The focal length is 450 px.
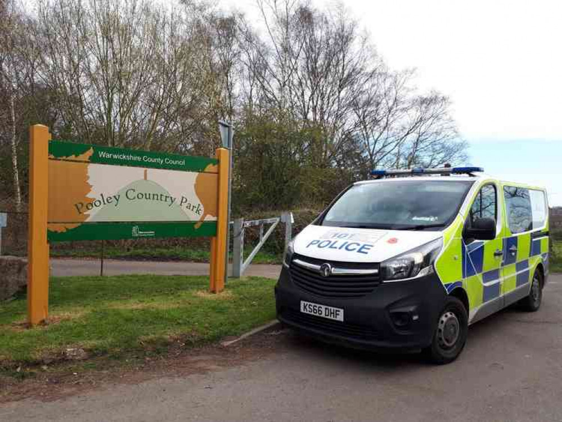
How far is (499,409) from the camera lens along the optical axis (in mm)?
3527

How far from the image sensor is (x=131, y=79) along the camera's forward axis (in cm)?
1438

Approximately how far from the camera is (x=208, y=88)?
53.8 feet

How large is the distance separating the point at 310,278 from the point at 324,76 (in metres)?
22.1

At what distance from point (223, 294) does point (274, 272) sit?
378cm

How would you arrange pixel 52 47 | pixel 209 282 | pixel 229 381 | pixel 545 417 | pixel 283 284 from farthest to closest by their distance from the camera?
1. pixel 52 47
2. pixel 209 282
3. pixel 283 284
4. pixel 229 381
5. pixel 545 417

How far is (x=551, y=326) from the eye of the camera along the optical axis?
621 cm

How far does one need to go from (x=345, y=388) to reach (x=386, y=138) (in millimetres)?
27059

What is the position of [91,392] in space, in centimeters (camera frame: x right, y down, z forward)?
(-157, 150, 371)

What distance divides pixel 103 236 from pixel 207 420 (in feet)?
10.6

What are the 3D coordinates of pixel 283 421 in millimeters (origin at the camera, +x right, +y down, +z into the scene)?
(16, 1534, 3264)

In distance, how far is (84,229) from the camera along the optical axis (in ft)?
18.3

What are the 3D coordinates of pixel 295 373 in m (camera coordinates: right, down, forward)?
(0.13, 1.54, 4.25)

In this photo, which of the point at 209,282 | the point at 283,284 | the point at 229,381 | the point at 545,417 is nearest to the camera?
the point at 545,417

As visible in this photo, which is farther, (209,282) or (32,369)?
(209,282)

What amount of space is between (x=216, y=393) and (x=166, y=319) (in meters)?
1.86

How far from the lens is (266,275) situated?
9.91 m

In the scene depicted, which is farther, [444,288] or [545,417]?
[444,288]

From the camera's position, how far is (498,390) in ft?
12.8

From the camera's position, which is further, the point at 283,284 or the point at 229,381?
the point at 283,284

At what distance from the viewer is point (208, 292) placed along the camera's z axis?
7027mm

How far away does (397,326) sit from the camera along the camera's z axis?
13.4 ft

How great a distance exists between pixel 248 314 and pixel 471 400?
304 cm
